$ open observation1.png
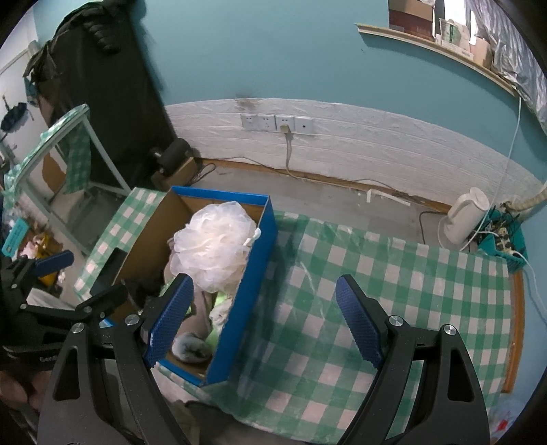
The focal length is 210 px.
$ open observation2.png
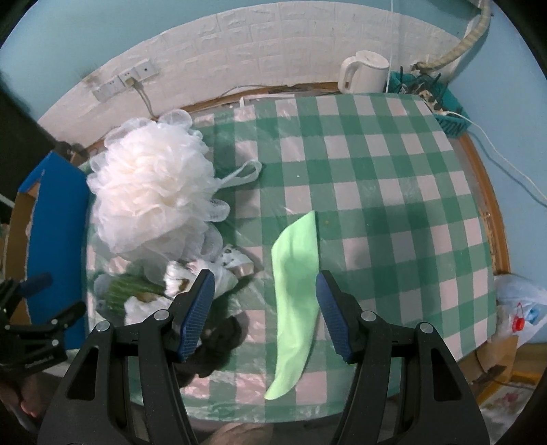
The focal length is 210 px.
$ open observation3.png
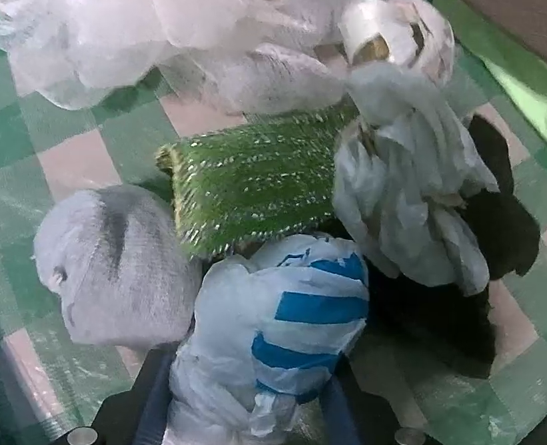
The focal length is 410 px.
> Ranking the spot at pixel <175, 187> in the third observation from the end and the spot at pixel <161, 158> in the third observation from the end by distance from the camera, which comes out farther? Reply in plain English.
Comparing the spot at pixel <161, 158> in the third observation from the end and the spot at pixel <175, 187> in the third observation from the end, the more distant object is the spot at pixel <161, 158> in the third observation from the end.
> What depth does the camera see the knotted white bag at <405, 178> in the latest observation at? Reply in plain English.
The knotted white bag at <405, 178> in the latest observation has a depth from the camera of 114 millimetres.
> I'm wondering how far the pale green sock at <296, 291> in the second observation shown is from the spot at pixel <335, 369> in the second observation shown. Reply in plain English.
The straight-line distance between the spot at pixel <335, 369> in the second observation shown and the pale green sock at <296, 291> in the second observation shown is 95 millimetres.
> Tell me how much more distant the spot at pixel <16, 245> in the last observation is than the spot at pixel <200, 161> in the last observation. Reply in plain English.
Seen from the camera, the spot at pixel <16, 245> in the last observation lies further off than the spot at pixel <200, 161> in the last observation by about 30 millimetres.
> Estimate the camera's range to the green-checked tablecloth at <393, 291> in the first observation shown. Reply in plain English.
From the look of it, the green-checked tablecloth at <393, 291> in the first observation shown is 325 millimetres from the camera.
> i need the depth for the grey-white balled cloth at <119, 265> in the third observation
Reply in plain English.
The z-distance from the camera to the grey-white balled cloth at <119, 265> in the third observation is 115 millimetres.
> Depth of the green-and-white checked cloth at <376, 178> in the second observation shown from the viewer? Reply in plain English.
The z-distance from the camera to the green-and-white checked cloth at <376, 178> in the second observation shown is 237 millimetres.
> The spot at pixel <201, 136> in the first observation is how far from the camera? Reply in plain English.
The camera is separated from the spot at pixel <201, 136> in the first observation by 1091 millimetres.
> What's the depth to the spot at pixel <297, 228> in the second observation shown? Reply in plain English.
Seen from the camera, the spot at pixel <297, 228> in the second observation shown lies at a depth of 220 millimetres.
